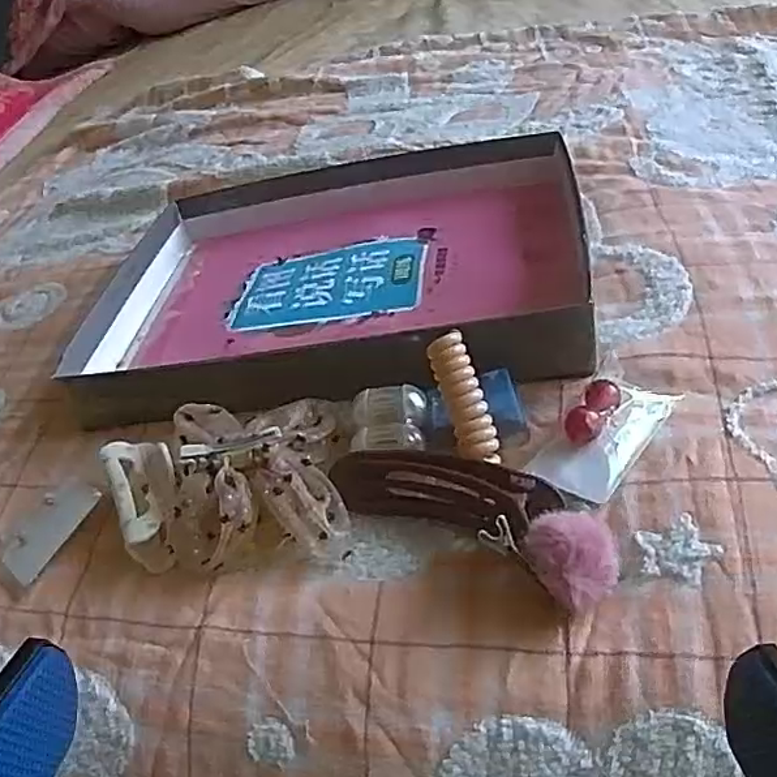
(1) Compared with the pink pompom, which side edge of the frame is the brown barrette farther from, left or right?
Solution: Right
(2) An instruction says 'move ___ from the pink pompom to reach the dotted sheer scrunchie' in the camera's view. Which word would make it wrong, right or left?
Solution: Right
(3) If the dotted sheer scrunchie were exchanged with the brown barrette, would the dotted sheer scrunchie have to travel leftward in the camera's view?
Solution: No
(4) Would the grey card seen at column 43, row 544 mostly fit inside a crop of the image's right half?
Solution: No
